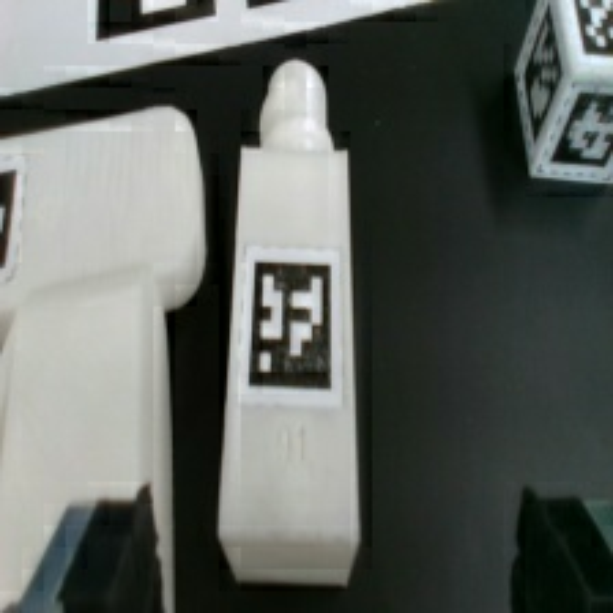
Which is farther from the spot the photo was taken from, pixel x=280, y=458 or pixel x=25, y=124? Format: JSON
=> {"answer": "pixel x=25, y=124"}
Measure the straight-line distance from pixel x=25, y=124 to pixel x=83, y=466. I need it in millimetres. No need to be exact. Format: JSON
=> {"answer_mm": 103}
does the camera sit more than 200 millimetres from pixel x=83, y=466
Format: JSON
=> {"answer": false}
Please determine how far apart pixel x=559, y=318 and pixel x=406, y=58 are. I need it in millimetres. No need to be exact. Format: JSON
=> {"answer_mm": 79}
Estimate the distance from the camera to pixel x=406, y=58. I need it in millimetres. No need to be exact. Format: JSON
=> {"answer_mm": 174}
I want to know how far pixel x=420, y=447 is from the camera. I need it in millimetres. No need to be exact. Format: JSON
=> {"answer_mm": 129}
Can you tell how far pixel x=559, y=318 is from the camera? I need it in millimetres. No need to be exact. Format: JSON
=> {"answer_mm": 142}
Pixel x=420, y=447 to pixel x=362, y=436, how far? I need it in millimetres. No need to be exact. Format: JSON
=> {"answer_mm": 17}
